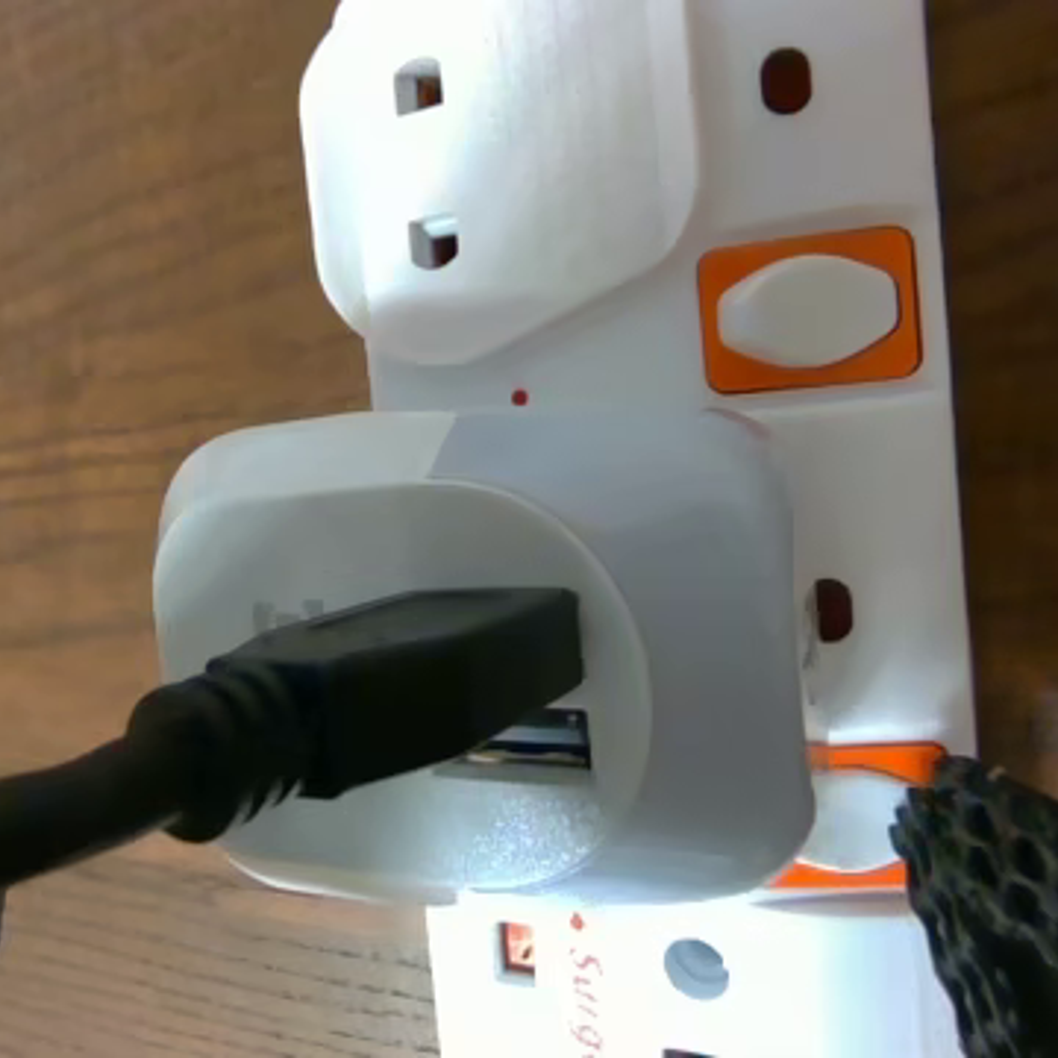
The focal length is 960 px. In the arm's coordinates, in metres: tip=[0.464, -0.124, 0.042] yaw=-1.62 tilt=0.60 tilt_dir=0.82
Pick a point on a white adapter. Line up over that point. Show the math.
White adapter: at (630, 803)
Where the gripper would land: (406, 875)
Error right in the image ≈ 0.024 m
Error up in the image ≈ 0.014 m
Image right, in the arm's axes = (cos(yaw), sin(yaw)) = (cos(-1.62), sin(-1.62)) = (-0.049, -0.999)
Image up, in the arm's axes = (-sin(yaw), cos(yaw)) = (0.999, -0.049)
Move = error right × image right + error up × image up = 0.024 × (-0.049, -0.999) + 0.014 × (0.999, -0.049) = (0.013, -0.025) m
Target = tip + move = (0.464, -0.124) + (0.013, -0.025) = (0.477, -0.149) m
Distance to move = √(0.013² + (-0.025)²) = 0.028 m
Lined up to begin with (within 0.02 m)? 0.028 ≥ 0.02, so no
